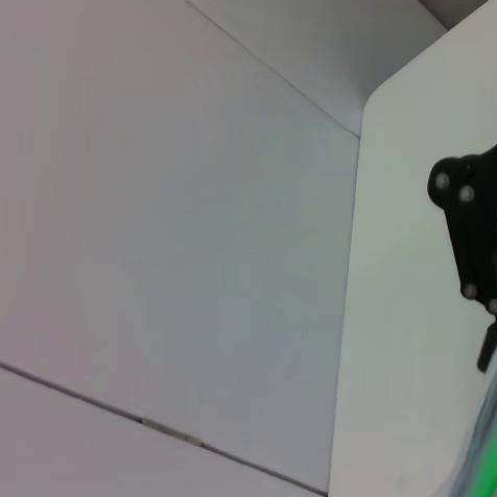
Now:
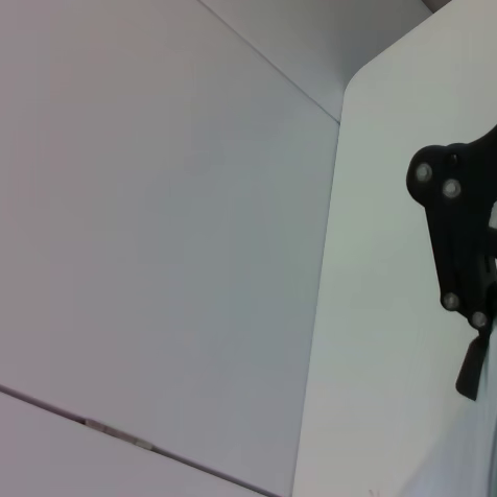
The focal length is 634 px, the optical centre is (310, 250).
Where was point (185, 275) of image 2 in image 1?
[223, 285]
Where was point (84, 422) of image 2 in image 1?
[140, 421]
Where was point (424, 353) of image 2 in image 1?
[451, 350]
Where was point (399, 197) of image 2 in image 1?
[420, 206]
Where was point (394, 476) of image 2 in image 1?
[427, 466]
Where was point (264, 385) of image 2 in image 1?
[300, 387]
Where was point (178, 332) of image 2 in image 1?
[219, 338]
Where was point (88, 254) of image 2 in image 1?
[136, 268]
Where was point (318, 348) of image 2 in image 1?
[350, 351]
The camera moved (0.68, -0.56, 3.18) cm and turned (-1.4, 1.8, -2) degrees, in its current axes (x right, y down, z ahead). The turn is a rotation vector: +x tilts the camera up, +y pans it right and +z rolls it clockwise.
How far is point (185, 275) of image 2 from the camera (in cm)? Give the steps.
Match in image 1: (223, 285)
Lens distortion: small
Without the rotation = (223, 285) rotated by (1.4, -1.8, 2) degrees = (202, 266)
Parallax in x = 202 - 185 = 17 px
Pixels from centre = 202 - 310 = -108 px
Depth = (focal length * move right - pixels from centre * move ahead) / parallax = (634 * 0.68 - (-108) * 3.18) / 17 = (431.12 - (-343.44)) / 17 = 774.56 / 17 = 45.6 cm
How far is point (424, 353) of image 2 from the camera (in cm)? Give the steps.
Match in image 1: (451, 350)
Lens distortion: small
Without the rotation = (451, 350) rotated by (1.4, -1.8, 2) degrees = (427, 338)
Parallax in y = 338 - 353 = -15 px
Pixels from centre = 338 - 250 = 88 px
Depth = (focal length * move down - pixels from centre * move ahead) / parallax = (634 * (-0.56) - 88 * 3.18) / (-15) = (-355.04 - 279.84) / (-15) = -634.88 / (-15) = 42.3 cm
